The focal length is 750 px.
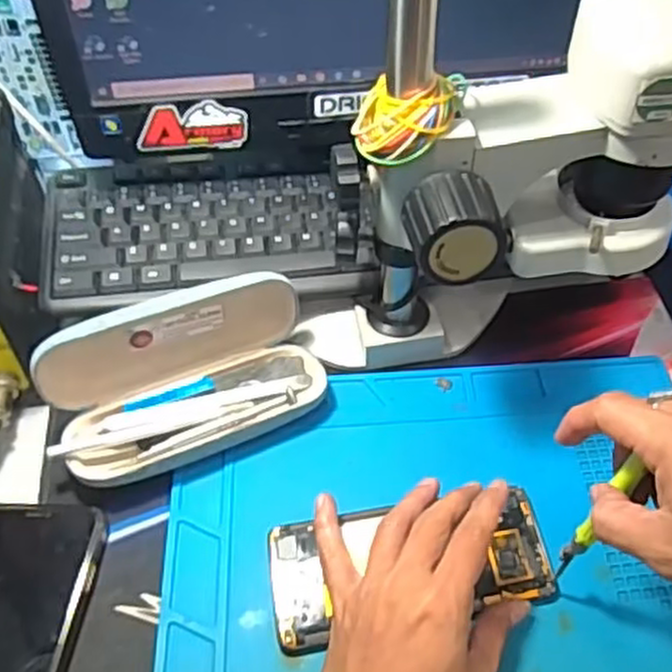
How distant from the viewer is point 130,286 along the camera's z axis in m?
0.52

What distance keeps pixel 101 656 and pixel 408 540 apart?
171 mm

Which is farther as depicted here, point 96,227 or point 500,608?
point 96,227

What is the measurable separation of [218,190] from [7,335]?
17.6cm

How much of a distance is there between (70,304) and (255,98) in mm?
180

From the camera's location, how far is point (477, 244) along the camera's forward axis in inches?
15.44

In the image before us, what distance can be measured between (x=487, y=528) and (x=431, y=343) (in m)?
0.17

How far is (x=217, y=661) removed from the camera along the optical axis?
0.40 meters

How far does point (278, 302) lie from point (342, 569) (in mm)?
185

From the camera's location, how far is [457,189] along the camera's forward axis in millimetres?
390

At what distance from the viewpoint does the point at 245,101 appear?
52.0 cm

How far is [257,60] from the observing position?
0.50m

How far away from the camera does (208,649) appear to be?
15.93 inches

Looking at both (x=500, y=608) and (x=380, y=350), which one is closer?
(x=500, y=608)

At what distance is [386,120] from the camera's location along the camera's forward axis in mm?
400

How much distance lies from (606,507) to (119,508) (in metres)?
0.29

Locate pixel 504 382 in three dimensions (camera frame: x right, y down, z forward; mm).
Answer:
(120, 33, 514)

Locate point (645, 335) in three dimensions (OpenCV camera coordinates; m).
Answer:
(0.236, -0.001, 0.540)

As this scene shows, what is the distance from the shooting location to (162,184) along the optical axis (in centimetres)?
57.0

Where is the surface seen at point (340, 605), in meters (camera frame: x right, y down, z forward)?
(0.004, 0.141, 0.387)
